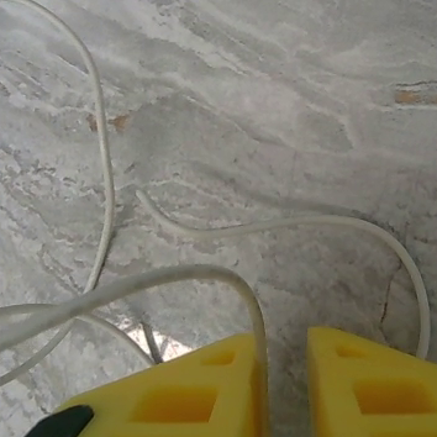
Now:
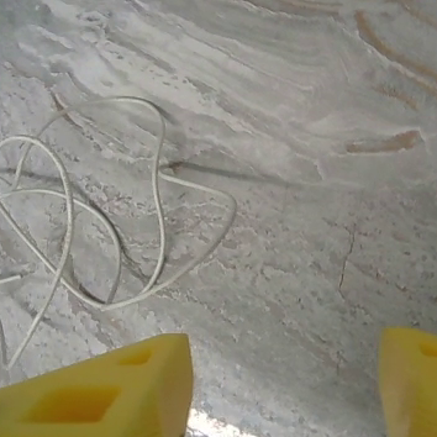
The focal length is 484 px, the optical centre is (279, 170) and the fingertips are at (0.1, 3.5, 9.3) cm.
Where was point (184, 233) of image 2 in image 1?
[135, 226]
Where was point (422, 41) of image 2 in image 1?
out of view
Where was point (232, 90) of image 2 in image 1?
[205, 0]
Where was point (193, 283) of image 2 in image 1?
[150, 303]
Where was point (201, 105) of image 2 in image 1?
[157, 25]
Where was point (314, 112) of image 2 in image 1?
[339, 37]
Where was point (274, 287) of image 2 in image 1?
[276, 317]
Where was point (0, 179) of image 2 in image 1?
out of view
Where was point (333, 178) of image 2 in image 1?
[372, 146]
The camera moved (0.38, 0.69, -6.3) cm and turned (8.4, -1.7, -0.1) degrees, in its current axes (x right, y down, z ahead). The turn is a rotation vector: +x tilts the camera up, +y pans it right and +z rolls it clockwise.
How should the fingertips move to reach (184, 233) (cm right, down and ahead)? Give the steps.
Same point in image 1: (135, 226)
Lens distortion: small
Without the rotation = (135, 226) rotated by (-8.4, 1.7, 0.1) degrees = (147, 299)
Disparity in y = 299 - 233 = 66 px
Pixels from centre = 299 - 170 = 129 px
Depth = (focal length * move down - pixels from centre * move ahead) / disparity = (484 * 0.69 - 129 * (-6.3)) / 66 = (333.96 - (-812.7)) / 66 = 1146.66 / 66 = 17.4 cm
Right of the camera = (x - centre x) * depth / focal length = (184 - 279) * 17.4 / 484 = -3.4 cm
Down from the camera = (y - centre y) * depth / focal length = (233 - 170) * 17.4 / 484 = 2.3 cm
From the fingertips = (right, down, depth) - fingertips = (-3.4, 2.3, 17.4) - (0.1, 3.5, 9.3) = (-3.5, -1.2, 8.1) cm
If I closed now, would that point be between the fingertips? no
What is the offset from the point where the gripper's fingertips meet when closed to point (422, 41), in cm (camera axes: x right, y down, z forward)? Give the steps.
Same point in image 1: out of view, so can't triangulate
Depth by eye ~ 16.1 cm
Right of the camera = (x - centre x) * depth / focal length = (422 - 279) * 16.1 / 484 = 4.8 cm
Down from the camera = (y - centre y) * depth / focal length = (41 - 170) * 16.1 / 484 = -4.3 cm
From the fingertips = (right, down, depth) - fingertips = (4.8, -4.3, 16.1) - (0.1, 3.5, 9.3) = (4.7, -7.8, 6.8) cm
If I closed now, would that point be between the fingertips? no
